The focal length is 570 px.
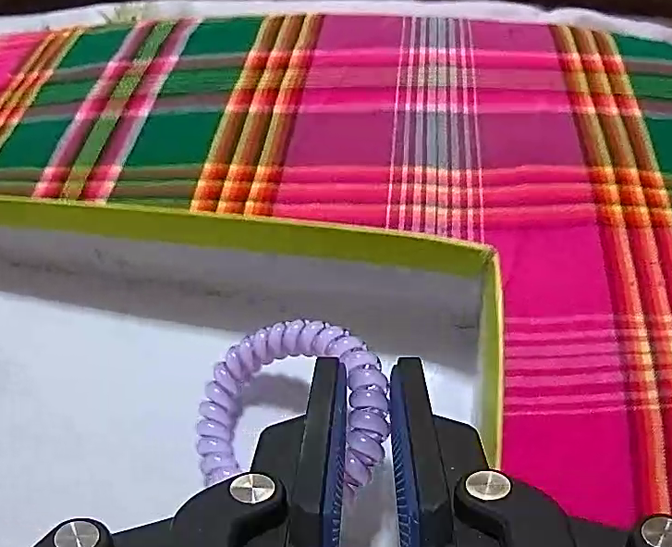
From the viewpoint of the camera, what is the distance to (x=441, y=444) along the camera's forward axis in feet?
0.283

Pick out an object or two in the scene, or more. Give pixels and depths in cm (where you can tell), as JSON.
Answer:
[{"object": "purple coil bracelet", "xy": [292, 391]}, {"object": "plaid cloth", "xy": [643, 261], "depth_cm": 16.4}]

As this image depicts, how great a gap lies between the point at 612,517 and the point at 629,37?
219 millimetres

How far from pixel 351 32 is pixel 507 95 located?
8.3 centimetres

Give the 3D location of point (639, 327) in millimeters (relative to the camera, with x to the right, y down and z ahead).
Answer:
(89, 17, 151)

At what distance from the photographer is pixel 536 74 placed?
22.1 centimetres

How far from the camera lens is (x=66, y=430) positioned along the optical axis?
148mm

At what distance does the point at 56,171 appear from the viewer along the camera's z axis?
0.217 m

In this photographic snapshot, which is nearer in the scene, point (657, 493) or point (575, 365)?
point (657, 493)

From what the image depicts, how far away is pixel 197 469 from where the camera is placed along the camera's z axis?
0.141 m

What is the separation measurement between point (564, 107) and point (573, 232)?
2.53 inches

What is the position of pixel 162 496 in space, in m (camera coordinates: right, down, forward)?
(-0.046, 0.059, 0.137)

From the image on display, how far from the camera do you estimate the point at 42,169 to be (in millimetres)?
219

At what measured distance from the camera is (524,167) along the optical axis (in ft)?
0.629

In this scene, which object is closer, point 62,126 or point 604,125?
point 604,125

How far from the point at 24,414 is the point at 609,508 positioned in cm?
16.6

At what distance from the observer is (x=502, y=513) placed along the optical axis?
6.9cm

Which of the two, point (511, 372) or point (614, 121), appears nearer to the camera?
point (511, 372)
